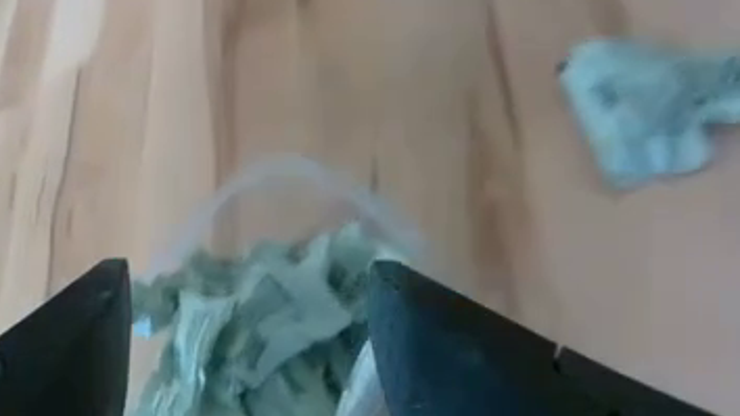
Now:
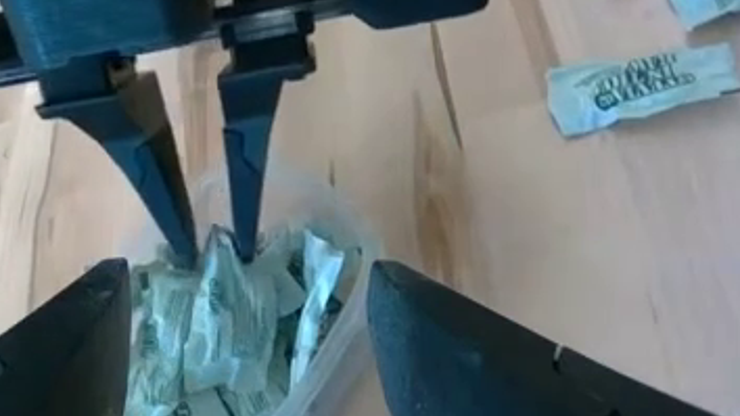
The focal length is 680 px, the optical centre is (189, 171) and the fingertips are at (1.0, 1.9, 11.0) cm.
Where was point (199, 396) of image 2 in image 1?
out of view
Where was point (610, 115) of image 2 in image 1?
[697, 117]
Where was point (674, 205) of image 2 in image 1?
out of view
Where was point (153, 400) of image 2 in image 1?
out of view
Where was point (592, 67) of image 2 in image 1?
[679, 64]
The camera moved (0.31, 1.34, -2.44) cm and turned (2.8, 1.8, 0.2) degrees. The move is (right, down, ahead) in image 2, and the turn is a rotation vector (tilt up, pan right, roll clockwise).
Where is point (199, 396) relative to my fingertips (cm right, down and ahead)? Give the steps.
In image 1: out of view, so can't triangulate
Estimated depth ≈ 23.1 cm
Right of the camera = (x - centre x) * depth / focal length = (199 - 189) * 23.1 / 680 = 0.3 cm
Down from the camera = (y - centre y) * depth / focal length = (396 - 171) * 23.1 / 680 = 7.6 cm
Offset = (right, down, depth) - fingertips = (0.3, 7.6, 23.1) - (1.0, 1.9, 11.0) = (-0.7, 5.7, 12.1) cm
Would the fingertips close on that exact spot? no
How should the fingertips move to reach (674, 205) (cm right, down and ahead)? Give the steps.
In image 1: out of view, so can't triangulate
Estimated depth ≈ 22.4 cm
Right of the camera ≈ 16.2 cm
Down from the camera ≈ 1.1 cm
Offset = (right, down, depth) - fingertips = (16.2, 1.1, 22.4) - (1.0, 1.9, 11.0) = (15.2, -0.8, 11.4) cm
Would the fingertips close on that exact spot? no
